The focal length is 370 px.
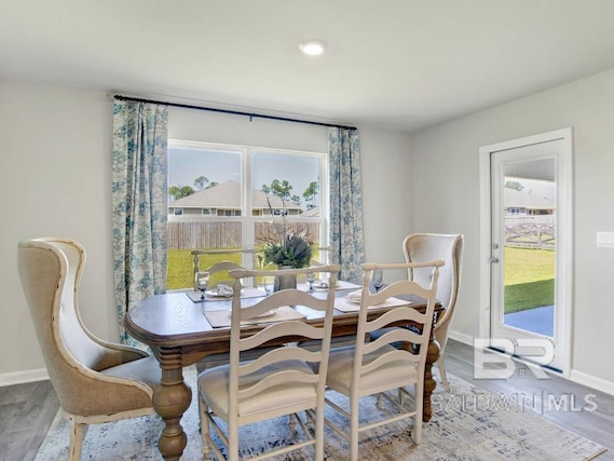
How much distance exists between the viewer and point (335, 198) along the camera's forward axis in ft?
13.5

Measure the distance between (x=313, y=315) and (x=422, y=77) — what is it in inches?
82.3

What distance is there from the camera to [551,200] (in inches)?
124

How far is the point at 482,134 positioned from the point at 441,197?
2.67ft

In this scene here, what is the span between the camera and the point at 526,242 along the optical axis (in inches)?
133

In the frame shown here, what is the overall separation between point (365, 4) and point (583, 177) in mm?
2221

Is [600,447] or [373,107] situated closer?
[600,447]

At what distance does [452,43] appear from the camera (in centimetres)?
233

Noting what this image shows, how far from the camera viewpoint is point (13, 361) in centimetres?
300

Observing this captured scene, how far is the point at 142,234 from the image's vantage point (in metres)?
3.25

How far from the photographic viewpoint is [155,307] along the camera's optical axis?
2.16 meters

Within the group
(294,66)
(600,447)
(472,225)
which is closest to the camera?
(600,447)

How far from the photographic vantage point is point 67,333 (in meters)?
1.81

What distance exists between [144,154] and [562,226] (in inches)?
142

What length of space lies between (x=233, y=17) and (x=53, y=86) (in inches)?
77.1

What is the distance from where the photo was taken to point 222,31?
2.22 meters

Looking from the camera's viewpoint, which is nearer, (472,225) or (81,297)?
(81,297)

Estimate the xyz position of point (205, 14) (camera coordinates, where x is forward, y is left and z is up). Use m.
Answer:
(2.04, 0.55, 1.18)

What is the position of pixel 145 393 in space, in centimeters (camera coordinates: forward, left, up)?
(175, 76, -76)

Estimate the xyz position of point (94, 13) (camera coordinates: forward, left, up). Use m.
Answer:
(2.03, 1.15, 1.17)

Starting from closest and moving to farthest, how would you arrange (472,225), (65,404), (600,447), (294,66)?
(65,404) < (600,447) < (294,66) < (472,225)

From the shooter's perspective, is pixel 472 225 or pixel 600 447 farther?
pixel 472 225

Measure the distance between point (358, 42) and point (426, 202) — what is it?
2.55 meters
